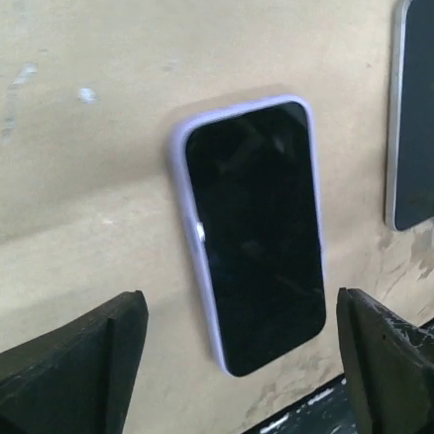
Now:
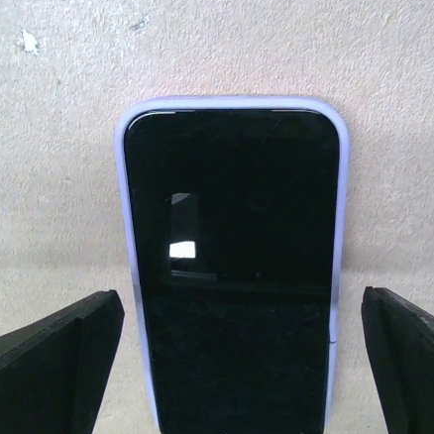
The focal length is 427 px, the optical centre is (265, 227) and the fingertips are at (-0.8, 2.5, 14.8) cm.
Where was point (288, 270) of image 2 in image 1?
[293, 212]
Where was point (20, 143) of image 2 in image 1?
[83, 181]
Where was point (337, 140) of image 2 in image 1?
[307, 117]
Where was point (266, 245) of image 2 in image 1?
[278, 199]
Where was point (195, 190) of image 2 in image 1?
[232, 176]
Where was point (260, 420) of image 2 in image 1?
[291, 325]
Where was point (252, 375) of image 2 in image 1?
[282, 294]
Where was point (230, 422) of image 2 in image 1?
[273, 337]
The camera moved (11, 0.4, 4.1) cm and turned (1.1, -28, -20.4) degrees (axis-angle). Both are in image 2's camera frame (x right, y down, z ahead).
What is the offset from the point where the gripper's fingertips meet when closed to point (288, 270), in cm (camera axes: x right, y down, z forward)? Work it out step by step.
Same point in image 1: (293, 212)
Lens distortion: small
With the camera's turn undone = (293, 212) rotated by (-1.1, 28, 20.4) degrees = (527, 273)
Disparity in x = 527 - 288 = 239 px
Pixels from centre = 527 - 265 = 262 px
Depth = (focal length × move right - pixels from centre × move ahead) / disparity = (427 × 11 - 262 × 4.1) / 239 = (4697 - 1074.2) / 239 = 3622.8 / 239 = 15.2 cm
Right of the camera = (x - centre x) × depth / focal length = (288 - 265) × 15.2 / 427 = 0.8 cm
Down from the camera = (y - centre y) × depth / focal length = (270 - 227) × 15.2 / 427 = 1.5 cm
Offset = (right, down, depth) - fingertips = (0.8, 1.5, 15.2) - (-0.8, 2.5, 14.8) = (1.6, -1.0, 0.4) cm
If I closed now, would that point be between the fingertips? maybe
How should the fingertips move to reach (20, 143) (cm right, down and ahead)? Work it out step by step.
Same point in image 1: (83, 181)
Lens distortion: small
With the camera's turn undone = (83, 181) rotated by (-1.1, 28, 20.4) degrees = (321, 172)
Disparity in x = 321 - 20 = 301 px
Pixels from centre = 321 - 265 = 56 px
Depth = (focal length × move right - pixels from centre × move ahead) / disparity = (427 × 11 - 56 × 4.1) / 301 = (4697 - 229.6) / 301 = 4467.4 / 301 = 14.8 cm
Right of the camera = (x - centre x) × depth / focal length = (20 - 265) × 14.8 / 427 = -8.5 cm
Down from the camera = (y - centre y) × depth / focal length = (143 - 227) × 14.8 / 427 = -2.9 cm
Offset = (right, down, depth) - fingertips = (-8.5, -2.9, 14.8) - (-0.8, 2.5, 14.8) = (-7.7, -5.4, 0.0) cm
If I closed now, would that point be between the fingertips? no
